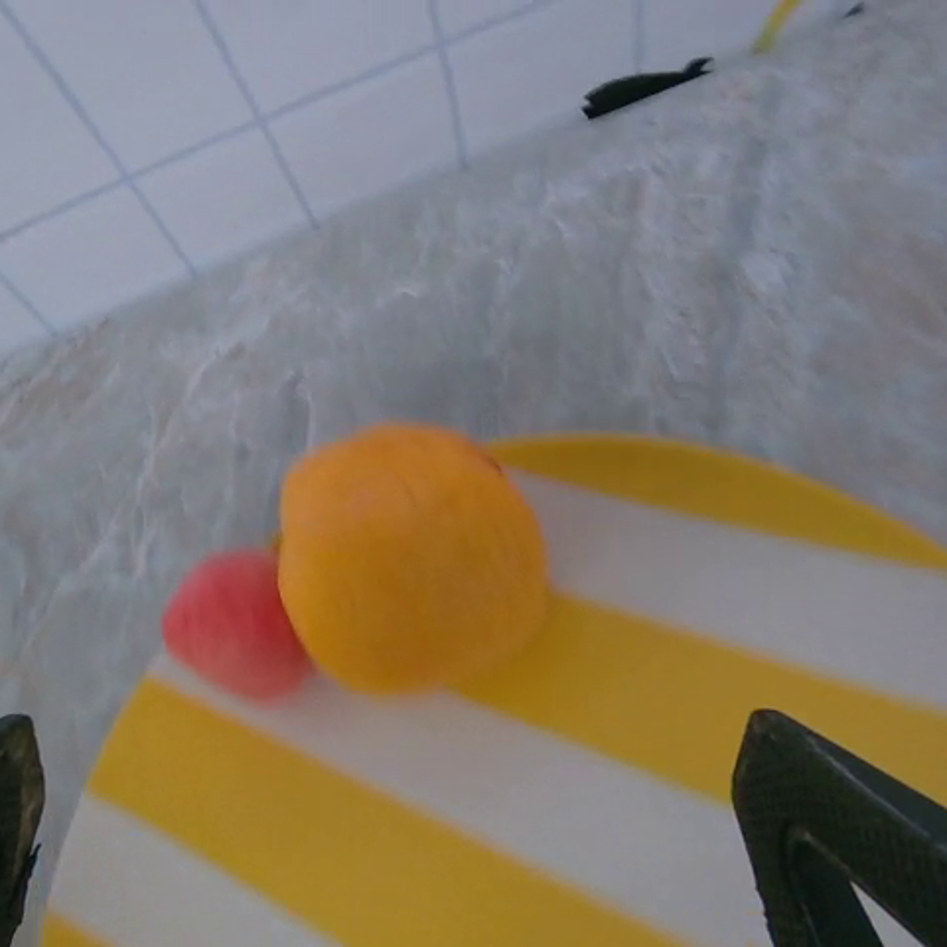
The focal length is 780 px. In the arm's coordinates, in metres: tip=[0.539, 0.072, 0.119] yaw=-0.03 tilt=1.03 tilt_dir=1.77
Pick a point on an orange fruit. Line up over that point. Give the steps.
Orange fruit: pixel (411, 557)
Spot straight below the gripper: (542, 835)
Error right in the picture ≈ -0.010 m
Error up in the picture ≈ 0.048 m
Picture right, in the arm's axes = (cos(yaw), sin(yaw)) = (cos(-0.03), sin(-0.03)) = (1.000, -0.030)
Picture up, in the arm's axes = (-sin(yaw), cos(yaw)) = (0.030, 1.000)
Move = error right × picture right + error up × picture up = -0.010 × (1.000, -0.030) + 0.048 × (0.030, 1.000) = (-0.009, 0.048) m
New position = tip + move = (0.539, 0.072) + (-0.009, 0.048) = (0.530, 0.120) m
Length of the move = √((-0.009)² + 0.048²) = 0.049 m
Lined up before the move (within 0.02 m)? 0.049 ≥ 0.02, so no
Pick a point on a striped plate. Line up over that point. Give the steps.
Striped plate: pixel (328, 800)
Spot straight below the gripper: (542, 835)
Error right in the picture ≈ -0.053 m
Error up in the picture ≈ 0.010 m
Picture right, in the arm's axes = (cos(yaw), sin(yaw)) = (cos(-0.03), sin(-0.03)) = (1.000, -0.030)
Picture up, in the arm's axes = (-sin(yaw), cos(yaw)) = (0.030, 1.000)
Move = error right × picture right + error up × picture up = -0.053 × (1.000, -0.030) + 0.010 × (0.030, 1.000) = (-0.053, 0.012) m
New position = tip + move = (0.539, 0.072) + (-0.053, 0.012) = (0.486, 0.084) m
Length of the move = √((-0.053)² + 0.012²) = 0.054 m
Lined up before the move (within 0.02 m)? 0.054 ≥ 0.02, so no
